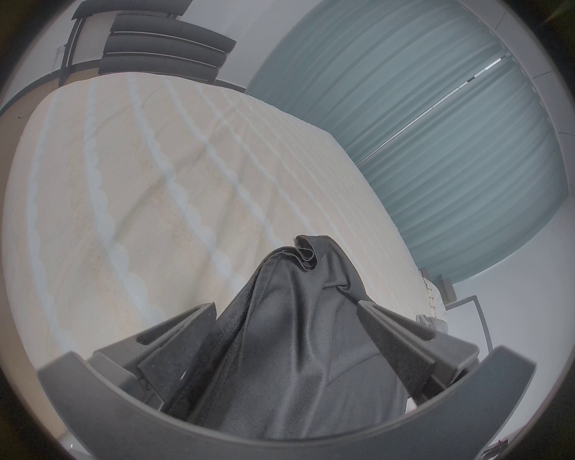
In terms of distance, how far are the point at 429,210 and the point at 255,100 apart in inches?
61.31

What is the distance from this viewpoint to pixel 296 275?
0.181m

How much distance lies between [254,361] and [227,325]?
0.038 metres

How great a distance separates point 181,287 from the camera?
4.16 inches

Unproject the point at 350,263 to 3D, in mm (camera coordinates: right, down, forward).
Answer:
(108, 57, 249)

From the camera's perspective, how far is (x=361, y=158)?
1247 mm

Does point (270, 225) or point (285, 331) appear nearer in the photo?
point (285, 331)

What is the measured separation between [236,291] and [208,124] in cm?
26.5

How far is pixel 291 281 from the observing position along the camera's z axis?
0.172m

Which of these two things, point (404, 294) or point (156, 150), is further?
point (404, 294)

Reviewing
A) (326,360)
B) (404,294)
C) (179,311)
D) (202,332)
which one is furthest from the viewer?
(404,294)

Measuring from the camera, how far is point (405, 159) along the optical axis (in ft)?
3.442

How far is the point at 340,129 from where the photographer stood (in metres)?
1.241

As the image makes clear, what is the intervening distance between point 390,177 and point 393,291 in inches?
46.33

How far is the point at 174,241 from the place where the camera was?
0.117 metres

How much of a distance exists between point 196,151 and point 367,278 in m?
0.389

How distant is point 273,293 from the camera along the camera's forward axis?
0.152 metres

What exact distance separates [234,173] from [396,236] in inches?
39.84

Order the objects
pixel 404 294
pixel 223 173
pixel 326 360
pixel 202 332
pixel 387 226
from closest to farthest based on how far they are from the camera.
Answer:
pixel 202 332, pixel 326 360, pixel 223 173, pixel 404 294, pixel 387 226

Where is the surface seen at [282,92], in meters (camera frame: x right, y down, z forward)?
(-0.052, -1.499, 1.346)

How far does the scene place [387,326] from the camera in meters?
0.061

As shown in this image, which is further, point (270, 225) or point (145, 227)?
point (270, 225)

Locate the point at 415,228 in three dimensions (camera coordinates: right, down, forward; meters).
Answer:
(1.212, -0.016, 1.206)
